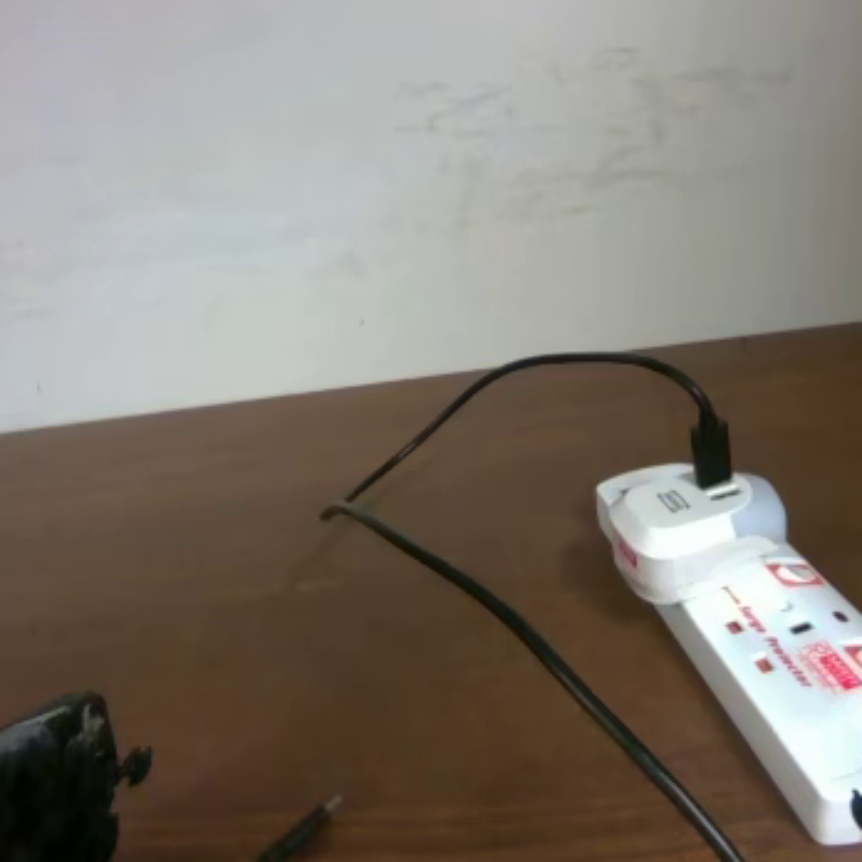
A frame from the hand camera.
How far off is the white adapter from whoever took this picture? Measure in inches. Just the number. 11.2
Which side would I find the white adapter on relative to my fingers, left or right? right
